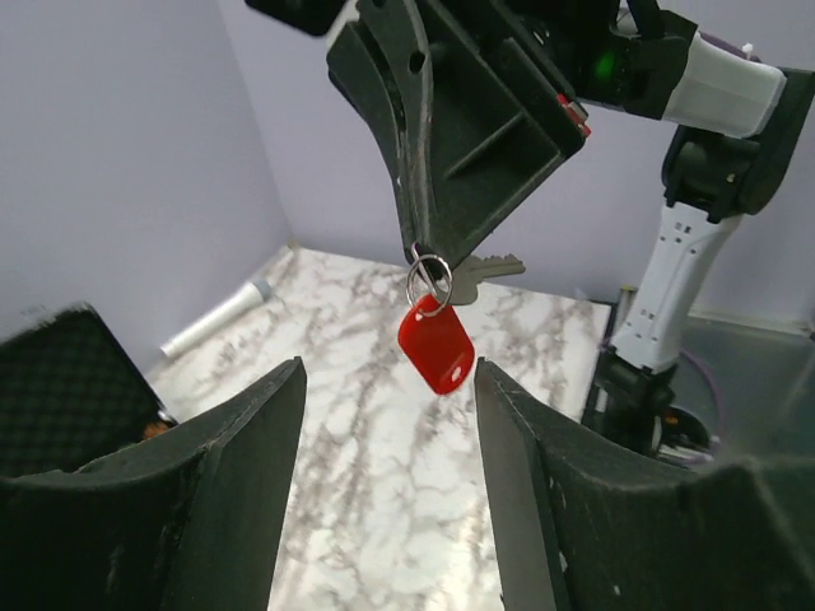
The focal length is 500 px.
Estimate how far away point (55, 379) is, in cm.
66.5
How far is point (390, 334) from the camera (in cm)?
90.1
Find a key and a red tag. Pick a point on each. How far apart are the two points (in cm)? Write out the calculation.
Key: at (474, 270), depth ≈ 16.5 cm
Red tag: at (437, 344), depth ≈ 15.3 cm
Offset across the image ≈ 2.7 cm
Depth offset = 16.5 − 15.3 = 1.2 cm
Straight-line distance = √(offset across the image² + depth offset²) = √(2.7² + 1.2²) = 3.0 cm
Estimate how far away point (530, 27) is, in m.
0.233
